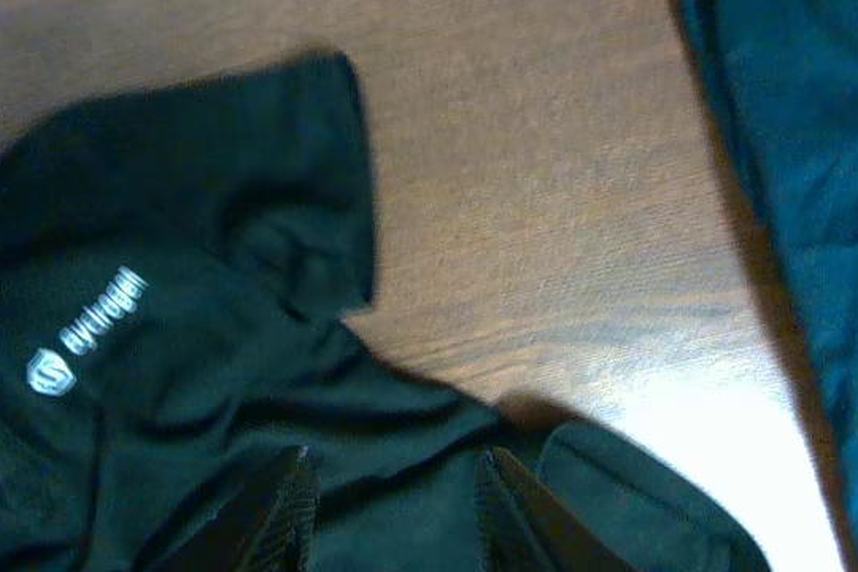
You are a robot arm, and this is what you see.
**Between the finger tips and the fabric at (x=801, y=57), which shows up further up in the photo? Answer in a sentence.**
The fabric at (x=801, y=57) is further up in the photo.

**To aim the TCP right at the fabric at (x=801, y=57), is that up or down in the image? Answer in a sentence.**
The gripper, to aim squarely at the fabric at (x=801, y=57), must move in the image up.

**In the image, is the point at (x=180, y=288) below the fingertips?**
No.

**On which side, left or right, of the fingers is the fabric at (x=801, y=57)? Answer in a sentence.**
With respect to the fingers, the fabric at (x=801, y=57) is located on the right.

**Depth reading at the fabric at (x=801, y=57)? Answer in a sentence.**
The range from the camera to the fabric at (x=801, y=57) is 24 cm.

